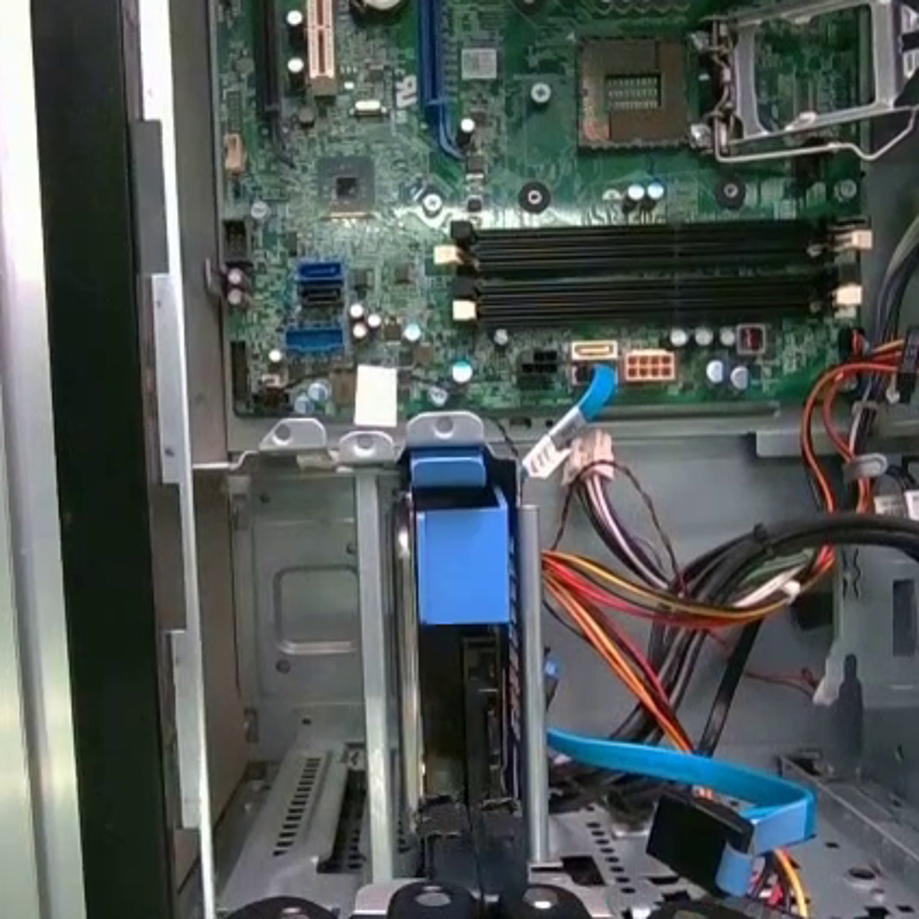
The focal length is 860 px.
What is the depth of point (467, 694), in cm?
20.2
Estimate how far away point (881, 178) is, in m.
0.34
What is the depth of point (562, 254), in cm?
32.3
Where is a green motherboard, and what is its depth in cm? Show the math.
Location: (471, 204)
Edge pixels: (222, 210), (861, 210)
Apparent size = 861 - 222 = 639 px
True size ≈ 24.6 cm
Depth = focal length * true size / apparent size = 860 * 24.6 / 639 = 33.1 cm
